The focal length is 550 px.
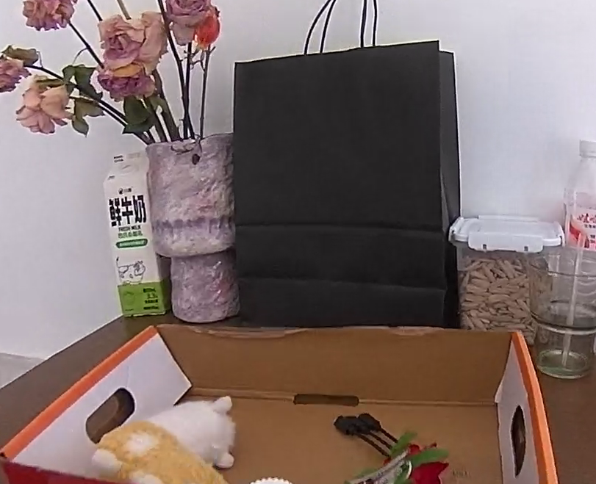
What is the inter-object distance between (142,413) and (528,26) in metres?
0.58

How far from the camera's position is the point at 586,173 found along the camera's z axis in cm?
54.7

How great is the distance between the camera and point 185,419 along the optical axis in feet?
1.20

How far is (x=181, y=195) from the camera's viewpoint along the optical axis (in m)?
0.67

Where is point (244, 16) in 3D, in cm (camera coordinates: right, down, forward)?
(-8.4, -32.0, 72.4)

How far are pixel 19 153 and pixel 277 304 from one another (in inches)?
26.30

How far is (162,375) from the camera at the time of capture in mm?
477

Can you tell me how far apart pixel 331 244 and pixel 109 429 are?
0.32m

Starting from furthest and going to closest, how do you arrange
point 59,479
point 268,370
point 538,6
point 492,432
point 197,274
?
point 197,274 → point 538,6 → point 268,370 → point 492,432 → point 59,479

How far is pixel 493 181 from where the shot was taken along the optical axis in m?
0.63

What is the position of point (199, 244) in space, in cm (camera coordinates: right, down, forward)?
(-12.4, 0.1, 68.3)

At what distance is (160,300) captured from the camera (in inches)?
30.20

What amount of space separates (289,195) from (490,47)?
0.30m

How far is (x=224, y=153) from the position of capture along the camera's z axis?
26.71 inches

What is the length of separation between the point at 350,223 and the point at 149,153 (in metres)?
0.28

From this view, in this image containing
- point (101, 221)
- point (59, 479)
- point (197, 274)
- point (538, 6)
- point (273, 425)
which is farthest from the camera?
point (101, 221)

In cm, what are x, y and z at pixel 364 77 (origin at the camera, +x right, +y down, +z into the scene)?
(6.5, -17.8, 56.7)

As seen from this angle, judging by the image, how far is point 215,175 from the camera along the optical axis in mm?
674

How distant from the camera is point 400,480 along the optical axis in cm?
29.2

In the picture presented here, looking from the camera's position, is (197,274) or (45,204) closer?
(197,274)

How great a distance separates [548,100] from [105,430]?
1.887 ft

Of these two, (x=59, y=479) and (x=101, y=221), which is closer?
(x=59, y=479)

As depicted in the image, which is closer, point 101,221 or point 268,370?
point 268,370
